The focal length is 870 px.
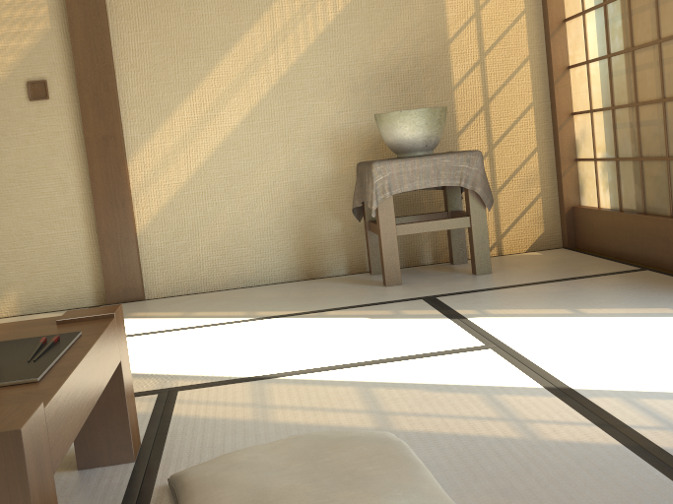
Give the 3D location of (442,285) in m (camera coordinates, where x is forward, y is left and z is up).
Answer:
(3.98, -0.48, -0.15)

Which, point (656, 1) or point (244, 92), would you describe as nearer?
point (656, 1)

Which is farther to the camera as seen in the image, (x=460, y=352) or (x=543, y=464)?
(x=460, y=352)

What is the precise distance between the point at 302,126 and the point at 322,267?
30.2 inches

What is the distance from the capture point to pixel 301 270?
473 centimetres

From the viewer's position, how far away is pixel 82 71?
4427 mm

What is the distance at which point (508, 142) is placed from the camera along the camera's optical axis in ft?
15.7

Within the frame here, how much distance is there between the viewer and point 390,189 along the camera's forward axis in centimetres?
407

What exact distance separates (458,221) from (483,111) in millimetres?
901

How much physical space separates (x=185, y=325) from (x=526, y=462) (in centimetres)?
220

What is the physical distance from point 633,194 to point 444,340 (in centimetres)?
173

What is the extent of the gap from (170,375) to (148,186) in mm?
1980

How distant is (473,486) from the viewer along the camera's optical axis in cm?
166

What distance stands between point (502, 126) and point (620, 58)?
835 mm

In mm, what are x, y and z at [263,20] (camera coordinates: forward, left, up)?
(4578, 384, 1221)

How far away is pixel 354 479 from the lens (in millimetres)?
1541

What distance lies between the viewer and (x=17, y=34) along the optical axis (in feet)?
14.6

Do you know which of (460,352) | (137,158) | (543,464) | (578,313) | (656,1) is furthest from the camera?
(137,158)

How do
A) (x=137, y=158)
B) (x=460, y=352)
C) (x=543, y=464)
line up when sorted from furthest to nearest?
(x=137, y=158), (x=460, y=352), (x=543, y=464)

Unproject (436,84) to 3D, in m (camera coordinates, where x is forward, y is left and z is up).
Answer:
(4.72, -0.54, 0.91)

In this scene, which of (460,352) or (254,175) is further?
(254,175)

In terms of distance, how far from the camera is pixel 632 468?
1.67 meters

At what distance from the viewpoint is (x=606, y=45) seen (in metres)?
4.21
